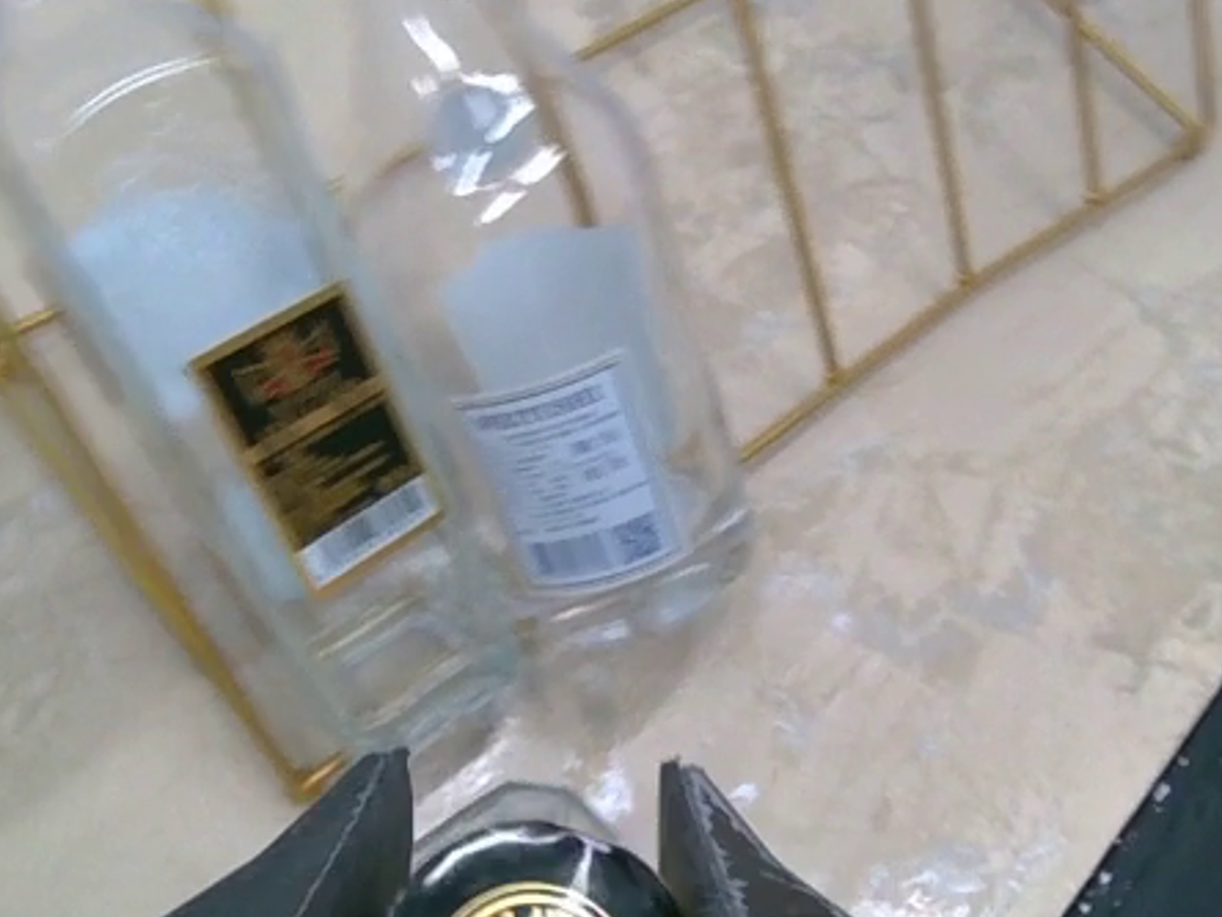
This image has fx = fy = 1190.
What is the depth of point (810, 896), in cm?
9.6
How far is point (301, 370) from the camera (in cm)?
28.6
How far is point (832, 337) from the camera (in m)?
0.479
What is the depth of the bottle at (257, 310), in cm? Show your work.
True size ≈ 6.4 cm
Edges: (111, 381), (357, 263)
Apparent size = sqrt((357 - 111)^2 + (381 - 263)^2) = 273 px
Distance from the camera = focal length * true size / apparent size = 1190 * 6.4 / 273 = 27.9 cm
